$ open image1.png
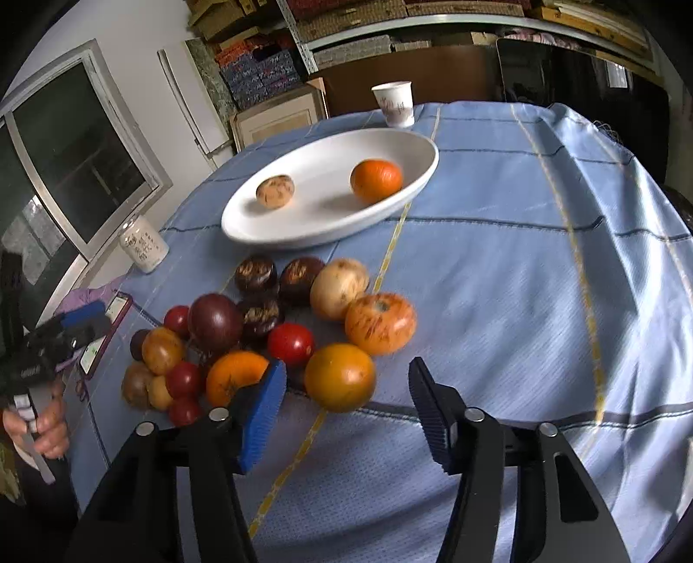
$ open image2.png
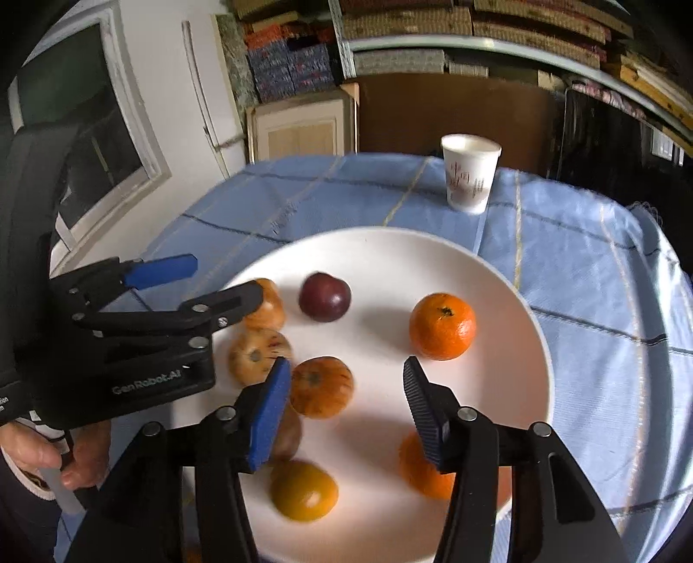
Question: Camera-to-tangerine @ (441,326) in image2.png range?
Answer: Somewhere near 153mm.

